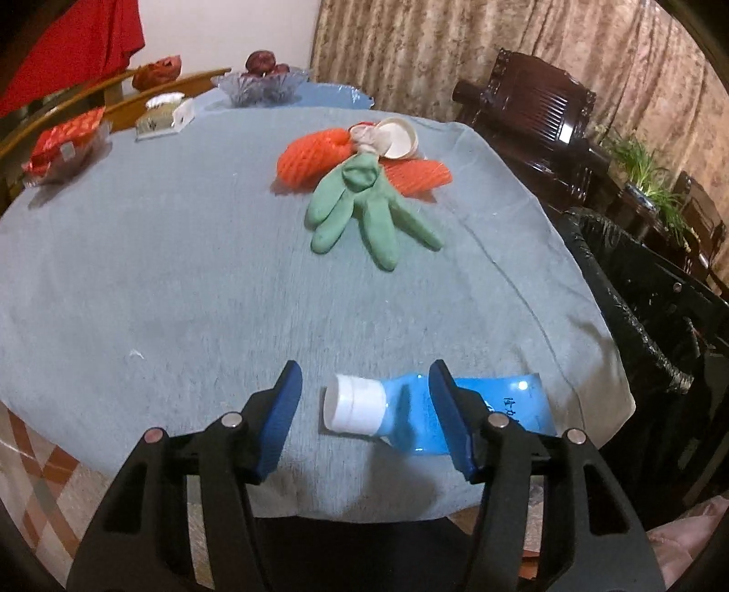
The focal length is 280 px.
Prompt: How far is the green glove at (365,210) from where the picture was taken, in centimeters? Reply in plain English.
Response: From the lens, the green glove at (365,210) is about 23.2 centimeters away.

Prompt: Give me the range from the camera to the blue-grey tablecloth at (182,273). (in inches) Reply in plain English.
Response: The blue-grey tablecloth at (182,273) sits 7.0 inches from the camera.

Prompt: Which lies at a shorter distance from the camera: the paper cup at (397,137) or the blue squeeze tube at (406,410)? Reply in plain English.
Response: Of the paper cup at (397,137) and the blue squeeze tube at (406,410), the one in front from the camera's view is the blue squeeze tube.

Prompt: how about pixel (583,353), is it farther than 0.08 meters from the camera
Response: yes

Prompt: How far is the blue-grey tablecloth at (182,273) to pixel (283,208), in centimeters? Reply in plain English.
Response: Straight-line distance, the blue-grey tablecloth at (182,273) to pixel (283,208): 11.1 centimeters.

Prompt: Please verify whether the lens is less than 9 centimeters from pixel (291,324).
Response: no

